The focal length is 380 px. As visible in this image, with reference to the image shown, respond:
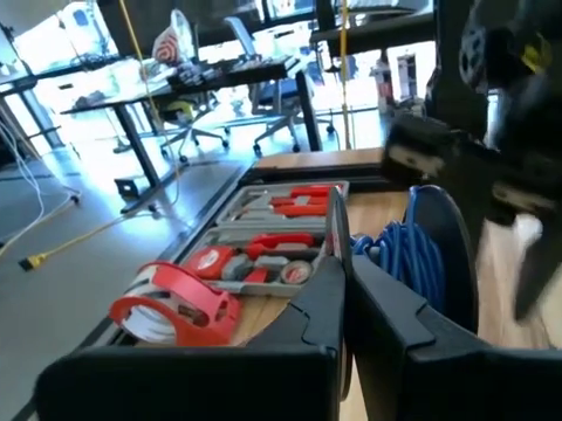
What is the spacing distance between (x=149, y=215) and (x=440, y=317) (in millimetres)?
2820

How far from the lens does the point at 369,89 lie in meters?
3.24

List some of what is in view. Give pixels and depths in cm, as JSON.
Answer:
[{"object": "tray", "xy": [266, 234], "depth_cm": 56.2}]

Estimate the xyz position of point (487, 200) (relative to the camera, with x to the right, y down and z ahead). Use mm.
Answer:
(129, -6, 228)

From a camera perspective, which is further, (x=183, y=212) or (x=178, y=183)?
(x=178, y=183)

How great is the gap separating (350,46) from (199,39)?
2.79 meters

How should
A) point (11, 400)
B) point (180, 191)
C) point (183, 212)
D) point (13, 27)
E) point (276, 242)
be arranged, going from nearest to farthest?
point (276, 242), point (11, 400), point (183, 212), point (180, 191), point (13, 27)

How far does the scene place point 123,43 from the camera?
3.36 metres

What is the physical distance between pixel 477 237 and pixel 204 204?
2536 mm

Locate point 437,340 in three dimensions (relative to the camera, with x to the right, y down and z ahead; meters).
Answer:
(0.025, 0.021, 0.059)

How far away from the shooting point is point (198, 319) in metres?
0.42

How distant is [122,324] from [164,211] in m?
2.39

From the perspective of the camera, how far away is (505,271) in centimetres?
40.8

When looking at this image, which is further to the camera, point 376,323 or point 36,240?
point 36,240

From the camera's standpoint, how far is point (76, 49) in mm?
3528

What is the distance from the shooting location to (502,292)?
1.260 feet

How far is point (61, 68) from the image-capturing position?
3501mm

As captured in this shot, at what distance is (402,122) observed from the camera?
9.87 inches
